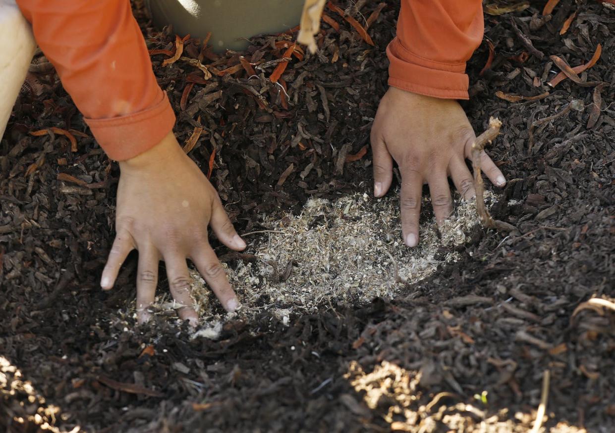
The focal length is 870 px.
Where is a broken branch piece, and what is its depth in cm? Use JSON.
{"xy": [479, 177], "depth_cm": 84.1}
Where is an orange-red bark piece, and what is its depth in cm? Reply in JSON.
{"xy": [577, 68], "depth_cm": 96.2}
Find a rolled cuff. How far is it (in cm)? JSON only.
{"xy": [134, 130], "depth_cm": 84.0}
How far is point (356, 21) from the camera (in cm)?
99.3
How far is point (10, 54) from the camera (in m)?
0.85
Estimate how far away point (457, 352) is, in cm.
74.0
